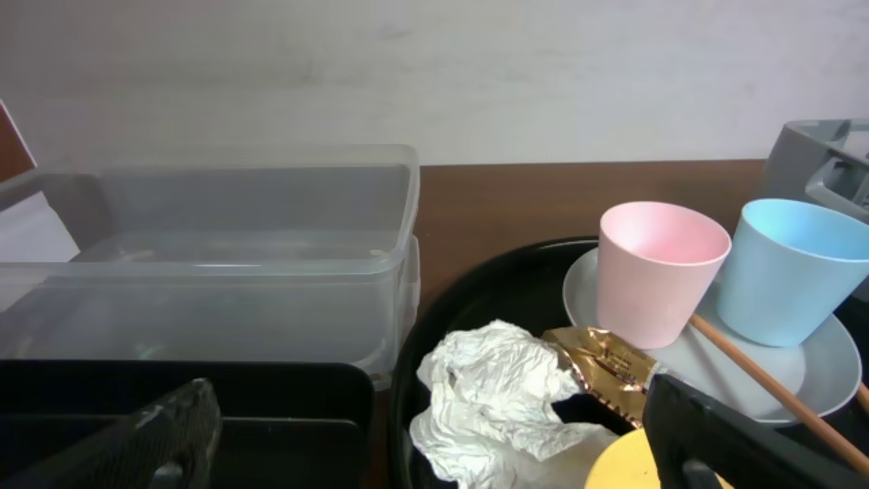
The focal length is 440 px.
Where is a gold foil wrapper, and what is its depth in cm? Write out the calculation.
Position in the image: (607, 367)
Opposite edges: (585, 390), (621, 339)
Span in the image = sqrt((621 - 585)**2 + (390 - 339)**2) = 62 px
Physical span ~ 3.9 cm
Depth = focal length * physical span / span in the image = 440 * 3.9 / 62 = 27.7 cm
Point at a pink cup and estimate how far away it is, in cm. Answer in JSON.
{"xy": [661, 269], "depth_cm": 26.3}
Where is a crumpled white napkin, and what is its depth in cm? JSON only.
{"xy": [492, 398], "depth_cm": 25.2}
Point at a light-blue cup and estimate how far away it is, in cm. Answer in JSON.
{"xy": [790, 266], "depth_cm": 26.8}
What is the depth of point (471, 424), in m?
0.24
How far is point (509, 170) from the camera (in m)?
0.60
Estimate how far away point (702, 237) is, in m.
0.29
